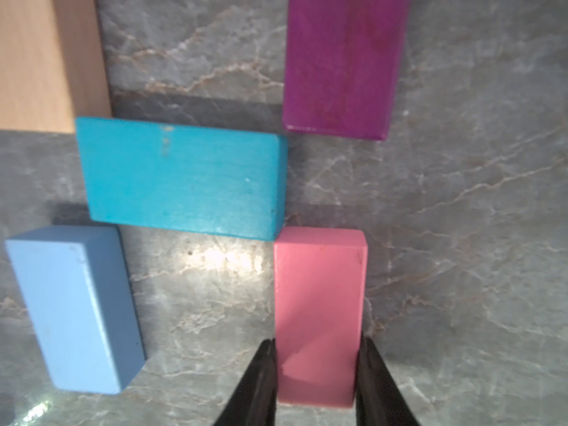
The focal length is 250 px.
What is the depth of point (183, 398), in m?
0.115
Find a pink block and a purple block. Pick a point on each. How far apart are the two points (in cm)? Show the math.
Pink block: pixel (319, 257), depth ≈ 7.5 cm
Purple block: pixel (344, 35), depth ≈ 6.1 cm
Difference across the image ≈ 5.3 cm
Depth difference = 7.5 - 6.1 = 1.4 cm
Total distance = √(difference across the image² + depth difference²) = √(5.3² + 1.4²) = 5.5 cm
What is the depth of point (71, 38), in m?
0.069
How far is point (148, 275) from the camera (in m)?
0.099
